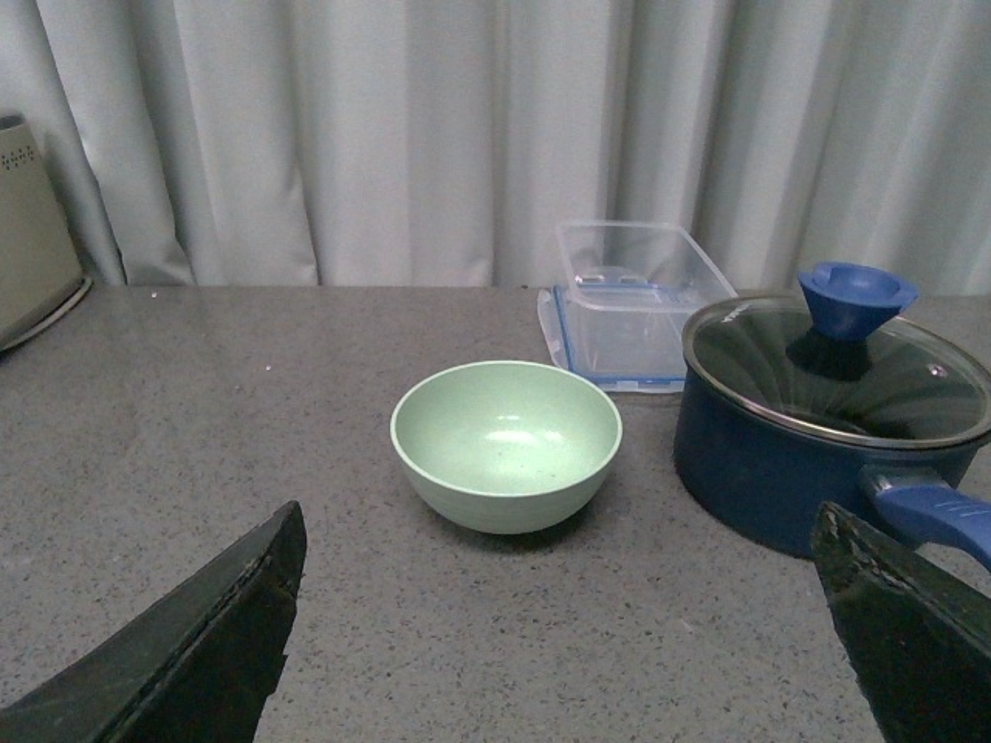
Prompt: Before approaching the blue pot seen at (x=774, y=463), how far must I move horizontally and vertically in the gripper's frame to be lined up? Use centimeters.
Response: right: 14.2 cm; down: 13.5 cm

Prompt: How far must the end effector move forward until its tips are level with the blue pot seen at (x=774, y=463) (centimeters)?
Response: approx. 18.9 cm

